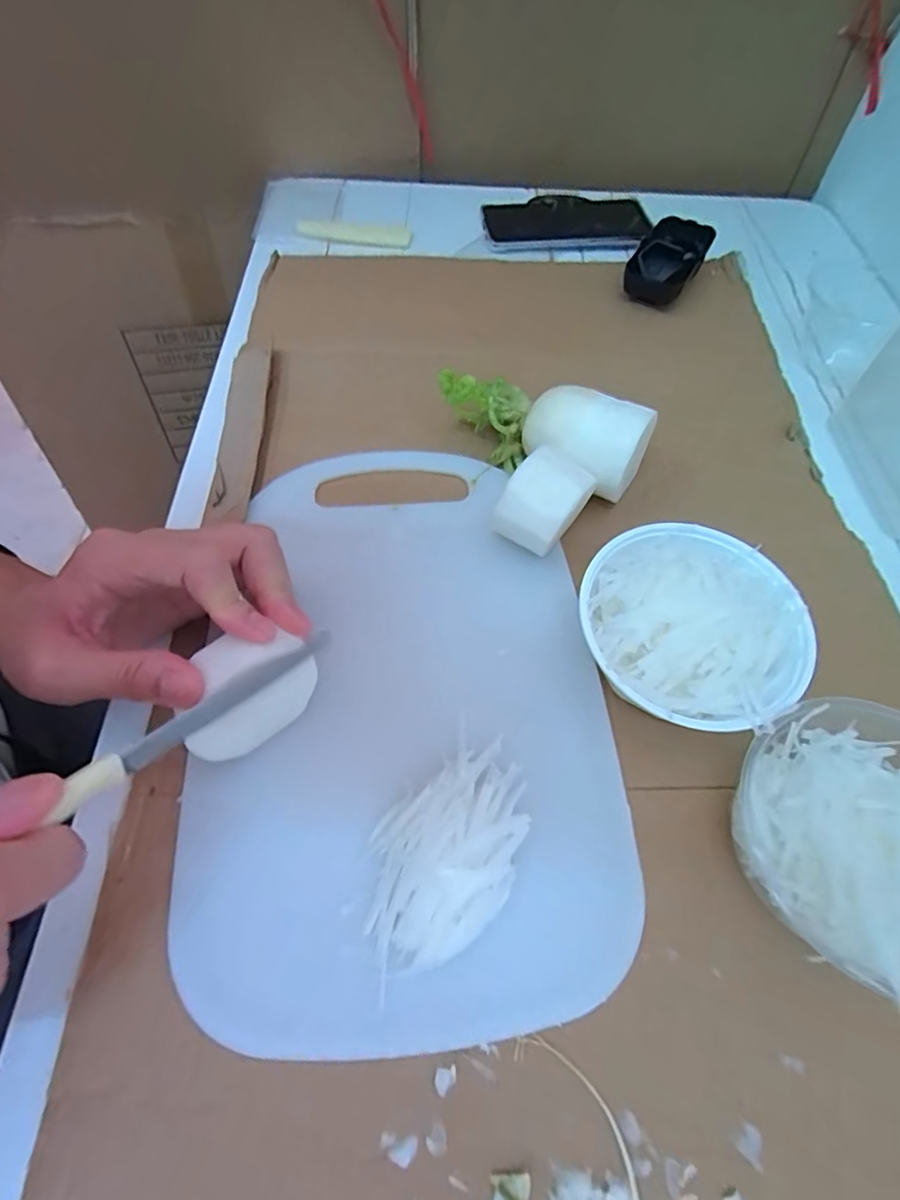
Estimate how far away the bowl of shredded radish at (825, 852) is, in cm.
23.6
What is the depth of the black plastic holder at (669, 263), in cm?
48.9
